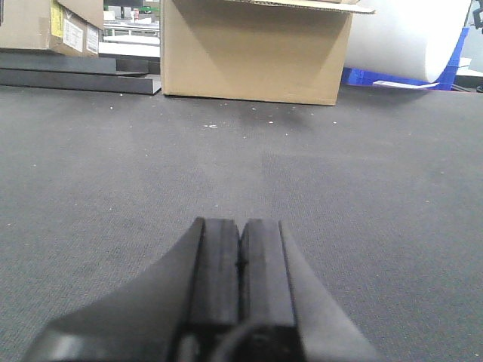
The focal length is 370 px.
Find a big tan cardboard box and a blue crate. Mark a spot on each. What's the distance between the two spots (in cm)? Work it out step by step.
Big tan cardboard box: at (250, 49), depth ~ 89.9 cm
Blue crate: at (355, 77), depth ~ 140.8 cm
Offset in the image plane ~ 41.5 cm
Depth offset = 140.8 - 89.9 = 50.9 cm
Distance = sqrt(offset in the image plane**2 + depth offset**2) = sqrt(41.5**2 + 50.9**2) = 65.7 cm
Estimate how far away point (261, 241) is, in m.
0.100
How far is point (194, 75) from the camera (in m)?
0.908
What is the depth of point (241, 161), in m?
0.572
